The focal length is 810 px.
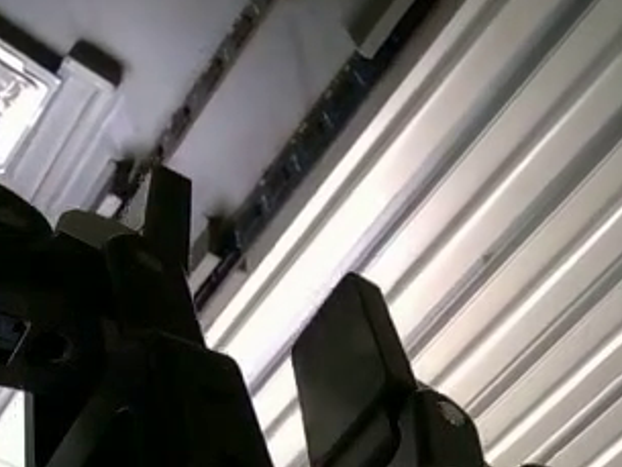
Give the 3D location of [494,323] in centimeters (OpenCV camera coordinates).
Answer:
(6.7, 3.4, 30.5)

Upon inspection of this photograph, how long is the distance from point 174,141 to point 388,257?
87mm

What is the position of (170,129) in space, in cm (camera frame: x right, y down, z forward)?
(-4.5, -3.3, 25.4)

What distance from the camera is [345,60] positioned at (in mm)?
250

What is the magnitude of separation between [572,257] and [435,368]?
64 millimetres

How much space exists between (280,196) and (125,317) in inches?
5.94

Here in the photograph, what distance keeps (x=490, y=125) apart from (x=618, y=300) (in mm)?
87

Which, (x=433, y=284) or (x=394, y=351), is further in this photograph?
(x=433, y=284)

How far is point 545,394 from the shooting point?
32.2cm

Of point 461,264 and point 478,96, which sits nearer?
point 478,96

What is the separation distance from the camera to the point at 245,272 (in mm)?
254

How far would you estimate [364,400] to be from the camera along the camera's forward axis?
131mm

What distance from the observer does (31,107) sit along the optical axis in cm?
23.6

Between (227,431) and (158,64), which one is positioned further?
(158,64)

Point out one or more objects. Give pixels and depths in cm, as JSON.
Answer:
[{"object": "ram", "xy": [343, 105], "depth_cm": 24.2}]

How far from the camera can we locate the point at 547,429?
330 mm

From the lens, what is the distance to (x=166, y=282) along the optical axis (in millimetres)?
115

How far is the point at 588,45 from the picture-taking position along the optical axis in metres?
0.263
